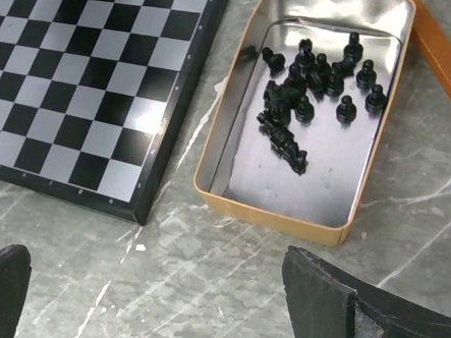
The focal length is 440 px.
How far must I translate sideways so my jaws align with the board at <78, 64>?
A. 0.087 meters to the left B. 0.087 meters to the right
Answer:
A.
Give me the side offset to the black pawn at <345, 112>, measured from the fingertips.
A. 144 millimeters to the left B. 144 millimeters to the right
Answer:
B.
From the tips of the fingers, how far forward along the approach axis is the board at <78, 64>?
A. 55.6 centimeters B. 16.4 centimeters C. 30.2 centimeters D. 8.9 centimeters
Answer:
C.
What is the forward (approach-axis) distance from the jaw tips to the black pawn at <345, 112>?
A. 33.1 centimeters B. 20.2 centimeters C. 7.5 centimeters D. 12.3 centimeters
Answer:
B.
